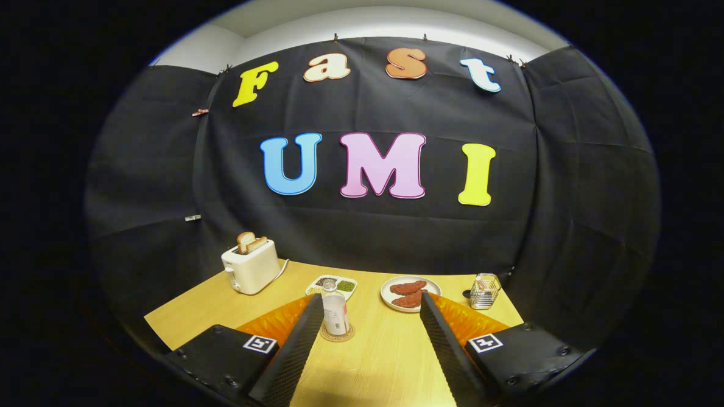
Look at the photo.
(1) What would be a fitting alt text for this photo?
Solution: A fisheye view from a gripper over a wooden table with food items, in front of a black curtain with colourful letters.
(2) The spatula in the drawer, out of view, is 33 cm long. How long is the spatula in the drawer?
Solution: The spatula in the drawer is 33 cm long.
(3) Could you estimate how far the small divided tray at 340,285 is from the camera? I need it in millimetres. Roughly is fine. Just the number.
Solution: 631
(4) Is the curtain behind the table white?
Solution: No, it's black.
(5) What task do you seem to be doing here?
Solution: You can't tell for certain, but it looks like a tabletop task with the pale bottle between the gripper's fingers.
(6) Check whether the pale toaster at 251,267 lies at a greater depth than the spot at pixel 506,174.
Solution: No.
(7) Does the white plate at 387,291 lie farther from the camera than the wooden table at 377,358?
Solution: Yes.
